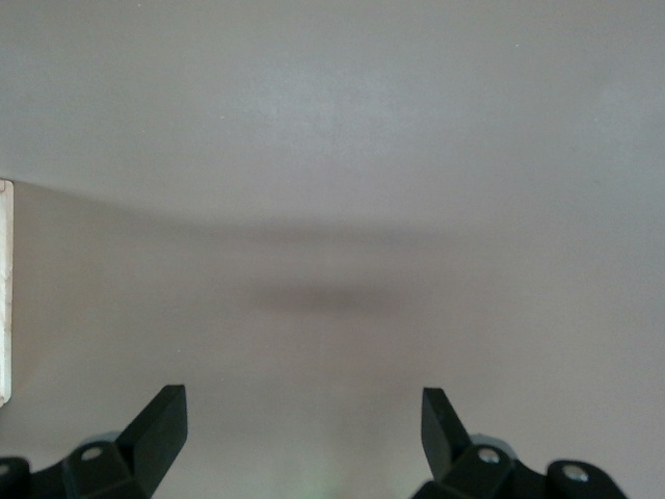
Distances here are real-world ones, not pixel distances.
d(the spot at pixel [313, 388], the spot at pixel [373, 402]): 9.8 centimetres
the spot at pixel [373, 402] camera depth: 65.1 centimetres
depth at the spot at pixel [191, 344]: 62.4 centimetres
depth of the spot at pixel [286, 255]: 59.5 centimetres
